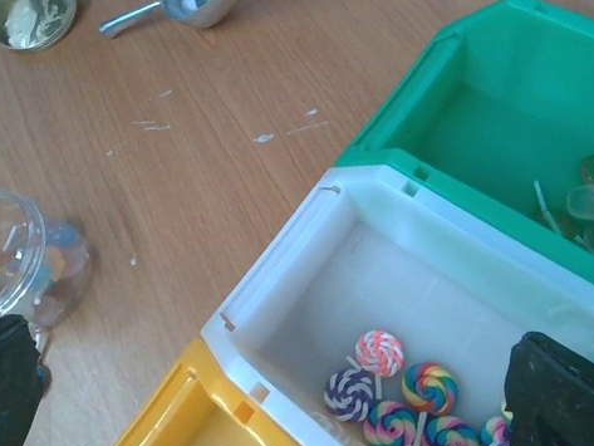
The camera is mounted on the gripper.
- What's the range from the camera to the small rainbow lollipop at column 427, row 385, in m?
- about 0.252 m
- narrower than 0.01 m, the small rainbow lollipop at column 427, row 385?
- no
